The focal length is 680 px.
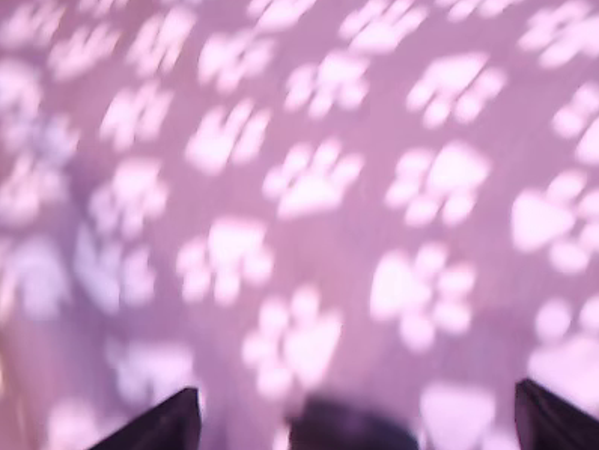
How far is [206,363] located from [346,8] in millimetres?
164

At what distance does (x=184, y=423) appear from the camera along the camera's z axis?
122 mm

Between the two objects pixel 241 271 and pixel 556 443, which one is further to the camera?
pixel 241 271

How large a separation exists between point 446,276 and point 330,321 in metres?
0.04

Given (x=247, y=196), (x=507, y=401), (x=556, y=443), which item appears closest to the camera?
(x=556, y=443)

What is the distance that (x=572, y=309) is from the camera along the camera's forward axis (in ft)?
0.59

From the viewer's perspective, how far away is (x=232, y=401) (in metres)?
0.20

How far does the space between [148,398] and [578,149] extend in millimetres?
151

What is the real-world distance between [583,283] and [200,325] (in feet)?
0.37

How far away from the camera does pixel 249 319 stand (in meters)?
0.21

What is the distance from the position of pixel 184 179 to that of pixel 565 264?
13.7 centimetres

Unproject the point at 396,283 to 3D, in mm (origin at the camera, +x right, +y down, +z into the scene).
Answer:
(29, 18, 202)

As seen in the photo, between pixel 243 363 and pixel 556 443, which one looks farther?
pixel 243 363

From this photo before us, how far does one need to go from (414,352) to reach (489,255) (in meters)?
0.04

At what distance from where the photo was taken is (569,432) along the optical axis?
0.10 meters

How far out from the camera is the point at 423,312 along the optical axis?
194 mm

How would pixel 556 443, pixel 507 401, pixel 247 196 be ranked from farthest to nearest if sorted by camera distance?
pixel 247 196
pixel 507 401
pixel 556 443

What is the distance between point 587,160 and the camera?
207 millimetres

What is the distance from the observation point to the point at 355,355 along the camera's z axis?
192 millimetres

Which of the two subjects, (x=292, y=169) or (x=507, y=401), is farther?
(x=292, y=169)

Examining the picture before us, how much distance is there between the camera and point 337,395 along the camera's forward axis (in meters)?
0.19

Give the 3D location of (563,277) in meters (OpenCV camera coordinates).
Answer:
(0.073, 0.015, 0.187)

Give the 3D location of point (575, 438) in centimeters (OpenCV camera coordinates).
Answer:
(4.2, 3.2, 10.1)
